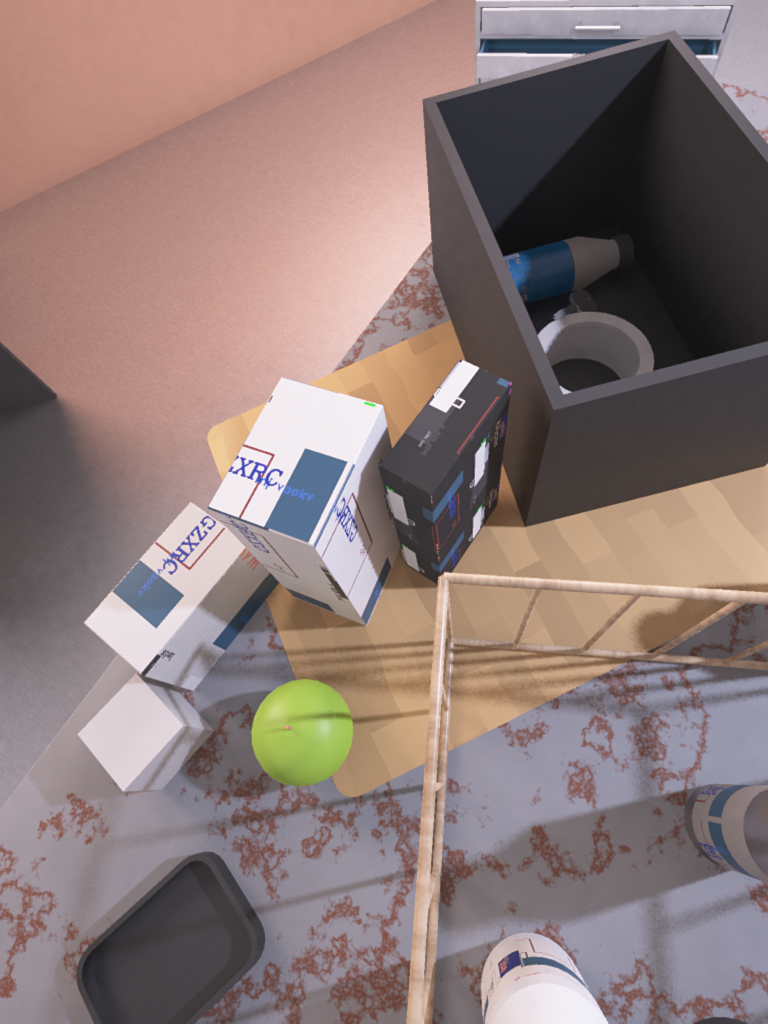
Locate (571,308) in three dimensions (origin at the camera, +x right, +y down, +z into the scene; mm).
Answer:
(161, -175, 498)

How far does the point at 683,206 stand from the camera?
0.477m

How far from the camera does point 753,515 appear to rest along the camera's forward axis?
45.6 cm

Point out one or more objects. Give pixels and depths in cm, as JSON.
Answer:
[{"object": "key", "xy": [578, 304], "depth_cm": 50.3}, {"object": "box", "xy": [448, 469], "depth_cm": 31.6}]

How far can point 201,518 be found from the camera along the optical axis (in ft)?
1.389

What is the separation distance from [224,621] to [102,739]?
0.110m

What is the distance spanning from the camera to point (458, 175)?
410 mm

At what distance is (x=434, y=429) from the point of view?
0.327 m

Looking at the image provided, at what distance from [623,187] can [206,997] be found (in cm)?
73.1

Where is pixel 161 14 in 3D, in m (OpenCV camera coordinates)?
(-0.788, -1.761, 2.053)

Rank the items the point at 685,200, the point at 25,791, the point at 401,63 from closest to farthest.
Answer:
the point at 25,791 → the point at 685,200 → the point at 401,63

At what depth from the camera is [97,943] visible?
380mm

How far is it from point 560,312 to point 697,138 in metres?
0.153

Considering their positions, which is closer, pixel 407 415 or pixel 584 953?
pixel 584 953

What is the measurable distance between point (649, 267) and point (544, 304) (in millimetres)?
102

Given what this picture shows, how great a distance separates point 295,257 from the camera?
1960mm

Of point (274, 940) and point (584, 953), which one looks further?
point (274, 940)

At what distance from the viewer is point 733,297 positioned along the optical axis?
1.457 feet
